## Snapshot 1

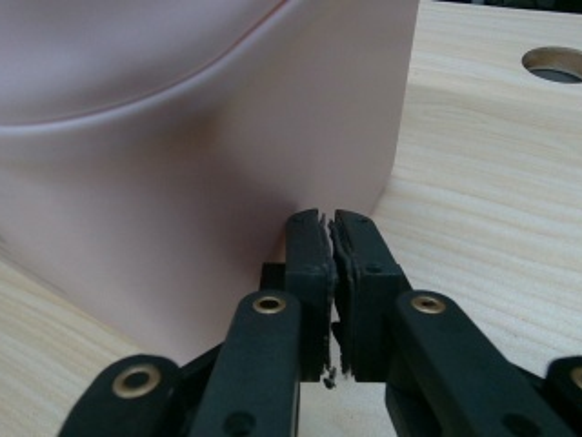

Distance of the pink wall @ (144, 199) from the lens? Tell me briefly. The depth at the pink wall @ (144, 199) is 6.7 cm.
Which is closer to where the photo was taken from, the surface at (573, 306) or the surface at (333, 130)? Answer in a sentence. Of the surface at (573, 306) and the surface at (333, 130), the one in front from the camera's view is the surface at (333, 130).
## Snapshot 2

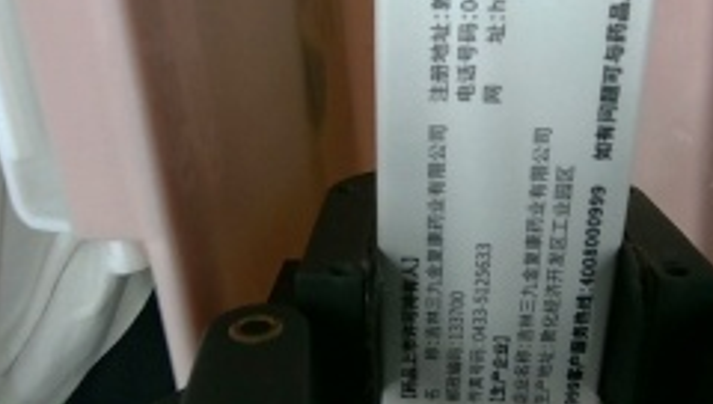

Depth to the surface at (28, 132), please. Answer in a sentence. From where the picture was taken, the surface at (28, 132) is about 8.9 cm away.
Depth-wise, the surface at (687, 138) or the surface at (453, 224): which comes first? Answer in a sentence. From the camera's viewpoint, the closer of the surface at (687, 138) and the surface at (453, 224) is the surface at (453, 224).
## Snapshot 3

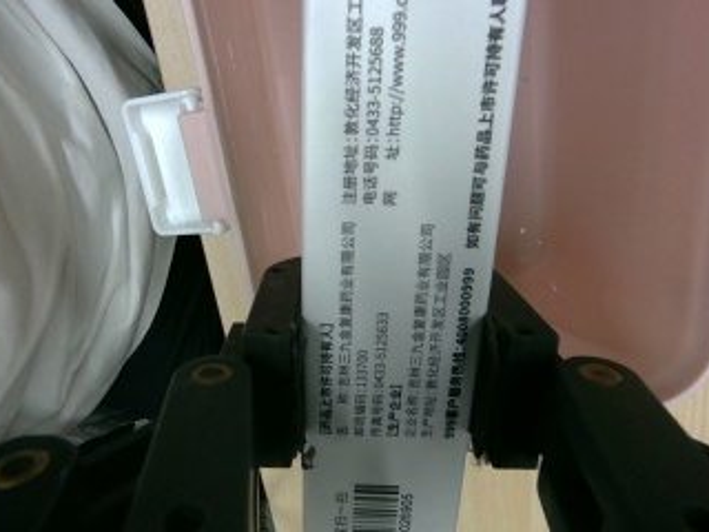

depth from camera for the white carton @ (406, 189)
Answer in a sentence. The estimated depth of the white carton @ (406, 189) from the camera is 7.4 cm.
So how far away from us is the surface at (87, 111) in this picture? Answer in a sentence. Measured from the camera, the surface at (87, 111) is 26.6 cm away.
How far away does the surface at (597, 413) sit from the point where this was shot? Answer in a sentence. The z-distance from the camera to the surface at (597, 413) is 6.3 cm.
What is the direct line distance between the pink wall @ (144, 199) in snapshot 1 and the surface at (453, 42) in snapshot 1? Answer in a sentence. Going straight from the pink wall @ (144, 199) in snapshot 1 to the surface at (453, 42) in snapshot 1 covers 31.0 cm.
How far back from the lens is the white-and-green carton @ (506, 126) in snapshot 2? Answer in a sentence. Seen from the camera, the white-and-green carton @ (506, 126) in snapshot 2 lies at a depth of 7.3 cm.
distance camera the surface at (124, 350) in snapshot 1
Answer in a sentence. Looking through the camera, the surface at (124, 350) in snapshot 1 is about 16.4 cm away.
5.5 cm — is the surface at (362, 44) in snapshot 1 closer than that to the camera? No
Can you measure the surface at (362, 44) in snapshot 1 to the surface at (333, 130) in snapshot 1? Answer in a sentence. The direct distance between the surface at (362, 44) in snapshot 1 and the surface at (333, 130) in snapshot 1 works out to 2.2 cm.
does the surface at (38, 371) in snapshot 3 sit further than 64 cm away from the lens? No
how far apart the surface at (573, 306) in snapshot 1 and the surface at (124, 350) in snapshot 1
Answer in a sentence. distance from the surface at (573, 306) in snapshot 1 to the surface at (124, 350) in snapshot 1 is roughly 18.4 cm
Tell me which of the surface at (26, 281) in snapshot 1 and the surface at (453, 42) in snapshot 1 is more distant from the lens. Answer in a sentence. Seen from the camera, of the surface at (26, 281) in snapshot 1 and the surface at (453, 42) in snapshot 1 the further one is the surface at (453, 42) in snapshot 1.
